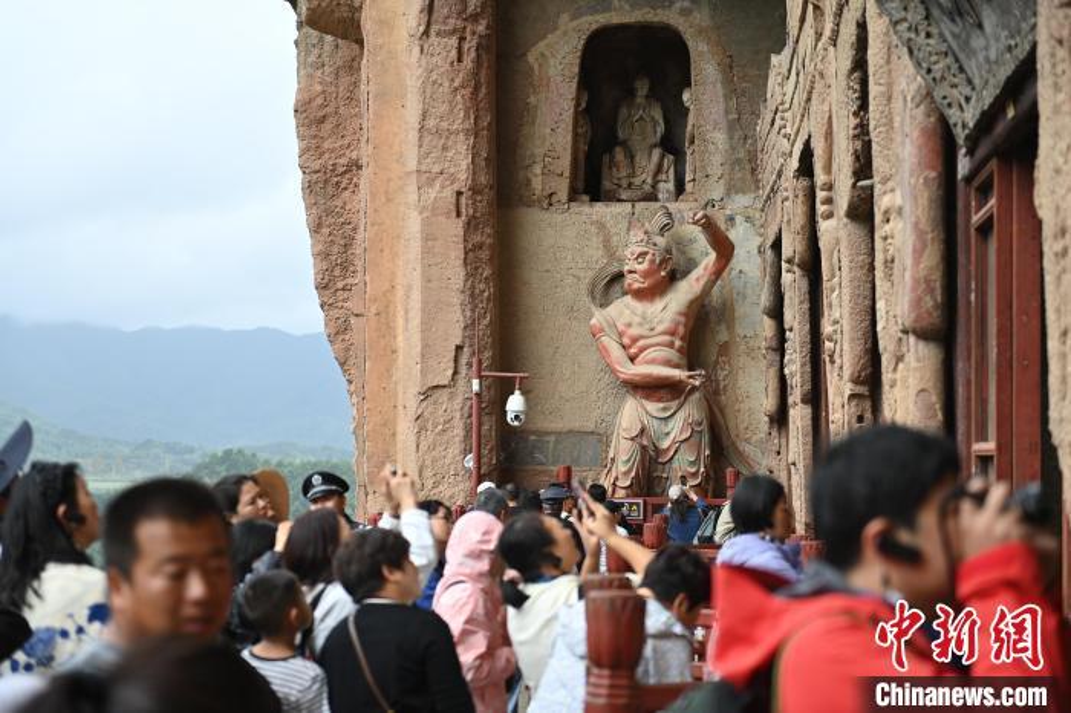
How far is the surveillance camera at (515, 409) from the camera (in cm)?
1472.3
